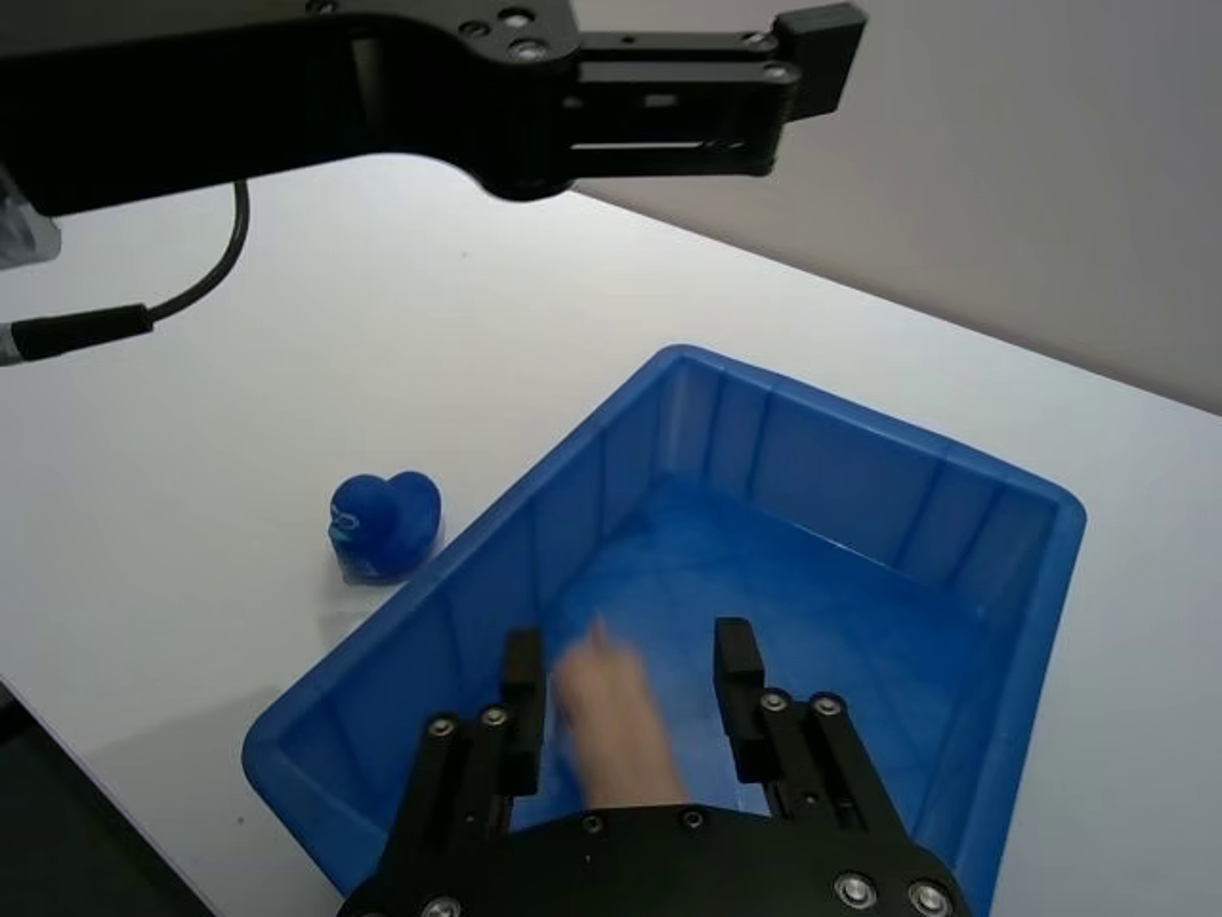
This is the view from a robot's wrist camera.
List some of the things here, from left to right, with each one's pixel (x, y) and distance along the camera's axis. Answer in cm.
1. blue rubber duck: [379, 530]; 31.1 cm
2. blue plastic bin: [921, 579]; 33.2 cm

